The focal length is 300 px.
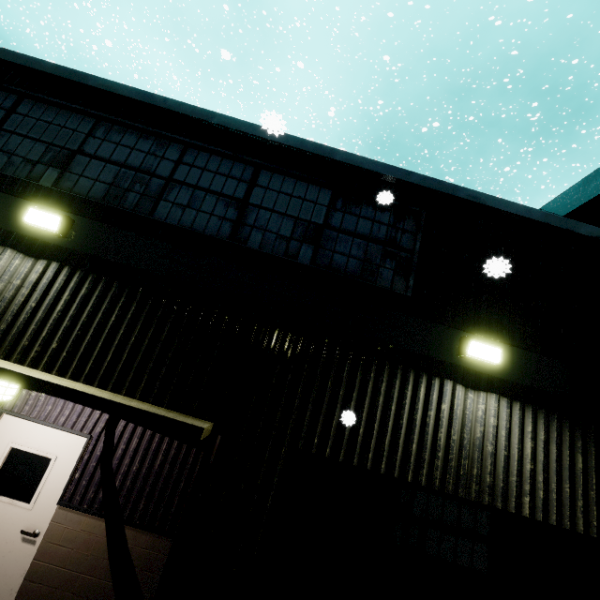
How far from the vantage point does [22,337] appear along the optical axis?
11.6 ft

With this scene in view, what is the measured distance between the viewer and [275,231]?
4445mm

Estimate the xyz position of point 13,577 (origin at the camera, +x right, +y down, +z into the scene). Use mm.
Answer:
(-4248, 4109, 4449)

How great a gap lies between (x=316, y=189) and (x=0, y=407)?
6.39 m

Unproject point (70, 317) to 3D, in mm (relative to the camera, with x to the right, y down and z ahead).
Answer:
(-2806, 212, 3672)

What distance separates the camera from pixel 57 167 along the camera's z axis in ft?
14.5

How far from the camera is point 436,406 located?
376 centimetres

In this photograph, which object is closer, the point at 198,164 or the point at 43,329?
the point at 43,329

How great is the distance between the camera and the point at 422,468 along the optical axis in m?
3.53

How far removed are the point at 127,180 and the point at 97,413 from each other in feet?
12.8

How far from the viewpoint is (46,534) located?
4609 mm

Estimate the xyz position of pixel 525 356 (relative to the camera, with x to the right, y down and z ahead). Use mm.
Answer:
(3056, 769, 4066)

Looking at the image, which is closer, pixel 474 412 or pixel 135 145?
pixel 474 412

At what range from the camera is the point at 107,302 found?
12.4 ft

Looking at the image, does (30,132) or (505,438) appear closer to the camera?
(505,438)

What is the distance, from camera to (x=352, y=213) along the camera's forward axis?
466 centimetres

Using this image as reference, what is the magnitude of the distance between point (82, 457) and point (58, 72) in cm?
611

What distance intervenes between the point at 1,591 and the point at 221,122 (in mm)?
7677

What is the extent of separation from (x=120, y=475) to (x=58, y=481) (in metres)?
0.96

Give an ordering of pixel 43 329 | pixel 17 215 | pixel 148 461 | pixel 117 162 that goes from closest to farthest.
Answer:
pixel 43 329, pixel 17 215, pixel 117 162, pixel 148 461

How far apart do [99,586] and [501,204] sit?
8.38m

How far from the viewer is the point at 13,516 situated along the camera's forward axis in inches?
184

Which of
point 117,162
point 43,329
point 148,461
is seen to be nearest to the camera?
point 43,329
